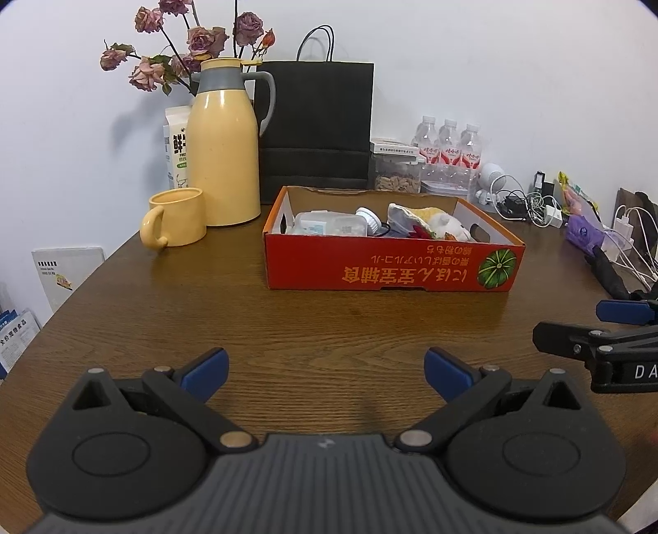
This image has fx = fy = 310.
what is distance of the flask near x=224, y=148 to the camera
Answer:
around 47.7 centimeters
If I'm looking through this camera, how far away is pixel x=275, y=367?
Answer:
around 25.3 centimeters
Is the distance from the camera to the mug near x=174, y=223 greater than the distance to the table near x=330, y=329? Return a boolean.
Answer:
true
depth of the carton near x=178, y=152
Answer:
around 54.0 centimeters
Report the point-to-point distance between the table near x=330, y=329 and pixel x=272, y=127.
Answer:
around 49.7 centimeters
What depth would a depth sensor at the camera report for pixel x=425, y=169?
Answer:
around 70.8 centimeters
Which of pixel x=142, y=255 or pixel x=272, y=127 is the shorter distance from the camera?
Answer:
pixel x=142, y=255
